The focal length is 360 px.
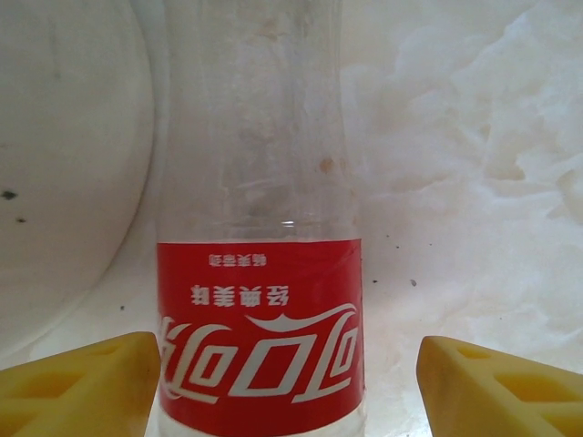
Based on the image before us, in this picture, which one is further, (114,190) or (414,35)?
(414,35)

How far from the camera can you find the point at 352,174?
0.466ft

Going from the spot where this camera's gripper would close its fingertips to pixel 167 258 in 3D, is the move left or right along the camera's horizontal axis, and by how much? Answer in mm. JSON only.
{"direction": "left", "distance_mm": 32}

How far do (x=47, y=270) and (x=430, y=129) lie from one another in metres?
0.14

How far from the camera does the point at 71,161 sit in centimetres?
9.3

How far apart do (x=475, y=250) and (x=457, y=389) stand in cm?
7.7

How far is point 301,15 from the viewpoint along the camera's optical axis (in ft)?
0.48

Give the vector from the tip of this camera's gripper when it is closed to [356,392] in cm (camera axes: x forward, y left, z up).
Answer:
(0.2, -1.8, -1.2)

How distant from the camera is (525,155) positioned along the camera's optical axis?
0.448 ft

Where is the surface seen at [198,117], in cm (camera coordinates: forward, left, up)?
(14.7, 3.6, 4.3)

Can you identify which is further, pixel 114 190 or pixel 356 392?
pixel 114 190

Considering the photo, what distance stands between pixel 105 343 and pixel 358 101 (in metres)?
0.12

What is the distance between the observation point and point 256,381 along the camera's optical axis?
0.269ft

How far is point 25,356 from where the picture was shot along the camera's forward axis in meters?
0.15

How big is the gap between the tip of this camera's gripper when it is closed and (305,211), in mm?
63

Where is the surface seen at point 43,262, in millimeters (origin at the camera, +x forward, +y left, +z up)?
(107, 73, -12)

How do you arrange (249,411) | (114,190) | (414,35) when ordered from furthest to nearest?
(414,35) → (114,190) → (249,411)

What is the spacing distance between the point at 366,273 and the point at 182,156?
3.47 inches

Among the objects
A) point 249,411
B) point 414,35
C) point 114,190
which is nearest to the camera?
point 249,411

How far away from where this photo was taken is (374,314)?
140 millimetres

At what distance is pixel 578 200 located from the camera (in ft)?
0.44

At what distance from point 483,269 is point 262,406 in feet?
0.33

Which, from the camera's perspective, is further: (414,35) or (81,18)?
(414,35)

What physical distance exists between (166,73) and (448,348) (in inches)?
5.55

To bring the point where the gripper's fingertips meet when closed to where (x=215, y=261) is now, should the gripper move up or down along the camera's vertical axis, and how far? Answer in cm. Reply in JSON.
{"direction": "up", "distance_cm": 2.5}

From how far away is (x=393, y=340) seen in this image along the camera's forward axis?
139 millimetres

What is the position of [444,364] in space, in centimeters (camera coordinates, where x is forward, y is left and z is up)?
(8.0, -3.6, -3.2)
